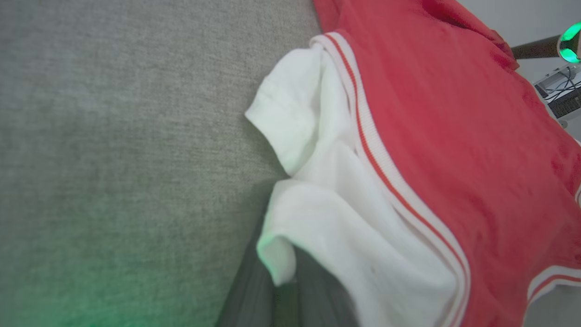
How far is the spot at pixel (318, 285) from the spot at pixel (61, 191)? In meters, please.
Around 0.076 m.

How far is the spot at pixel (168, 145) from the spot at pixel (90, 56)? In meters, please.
Around 0.043 m.

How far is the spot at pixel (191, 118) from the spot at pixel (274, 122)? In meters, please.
Around 0.030 m.

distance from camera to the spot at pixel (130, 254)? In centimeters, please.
Around 6.3 cm.

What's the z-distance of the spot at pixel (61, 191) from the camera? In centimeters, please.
Around 6.1 cm.

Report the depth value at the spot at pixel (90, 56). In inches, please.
Around 2.9 in.

